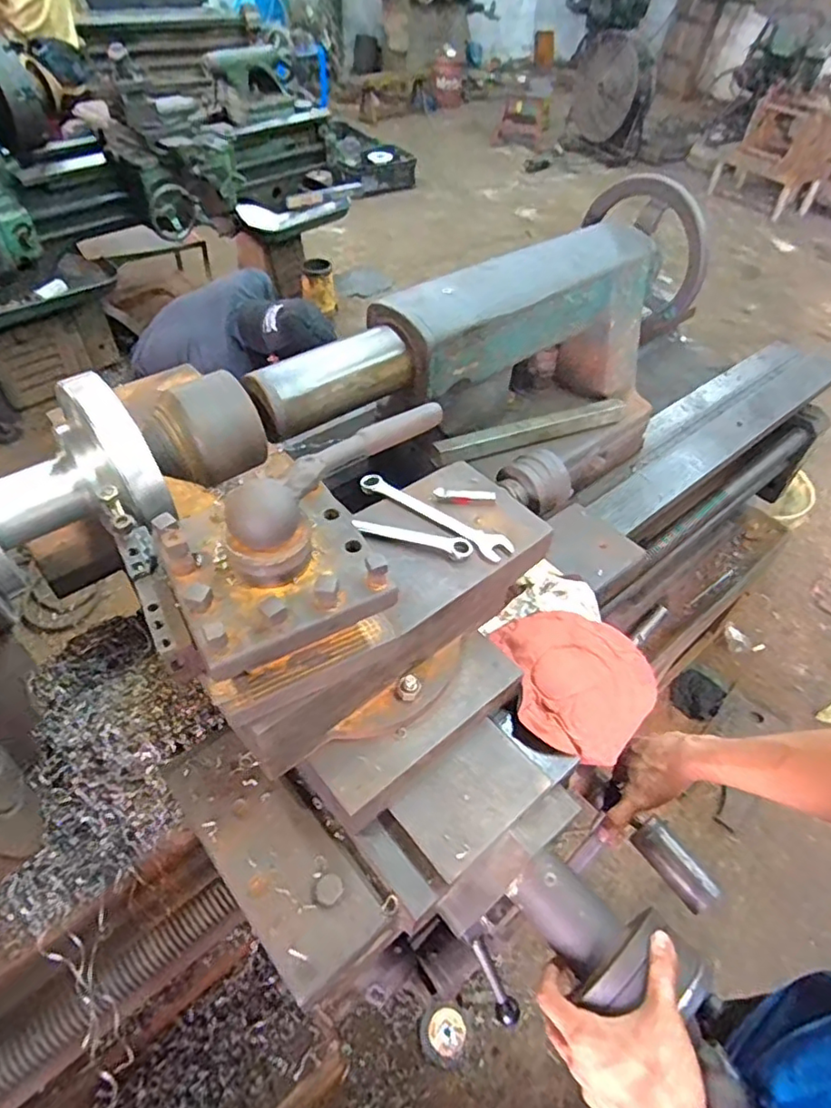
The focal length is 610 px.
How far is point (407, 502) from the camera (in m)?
0.594
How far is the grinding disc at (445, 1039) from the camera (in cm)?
114.6
